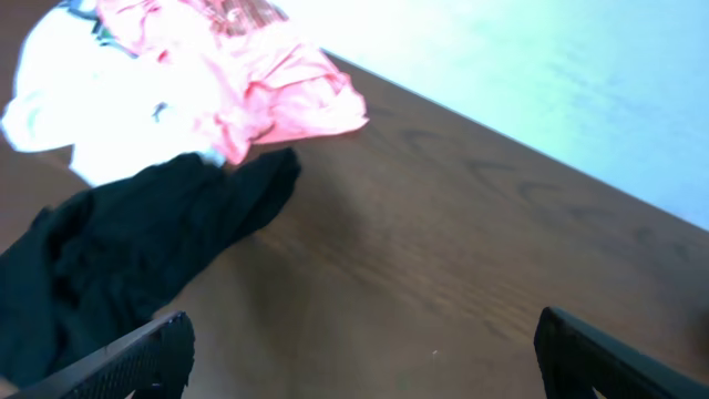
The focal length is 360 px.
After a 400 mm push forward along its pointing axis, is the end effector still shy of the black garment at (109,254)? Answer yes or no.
No.
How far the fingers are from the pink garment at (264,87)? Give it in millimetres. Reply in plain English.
Straight-line range from the fingertips to the pink garment at (264,87): 447 mm.
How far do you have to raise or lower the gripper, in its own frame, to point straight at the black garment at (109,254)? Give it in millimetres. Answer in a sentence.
The up/down move of the end effector in its own frame that lines it up with the black garment at (109,254) is 98 mm down.
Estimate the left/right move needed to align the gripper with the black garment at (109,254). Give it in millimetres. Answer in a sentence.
The left/right gap between the gripper fingers and the black garment at (109,254) measures 204 mm left.
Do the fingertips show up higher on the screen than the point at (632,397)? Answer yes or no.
Yes.
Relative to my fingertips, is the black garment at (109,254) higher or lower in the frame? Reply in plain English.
In the frame, the black garment at (109,254) appears higher than the fingertips.
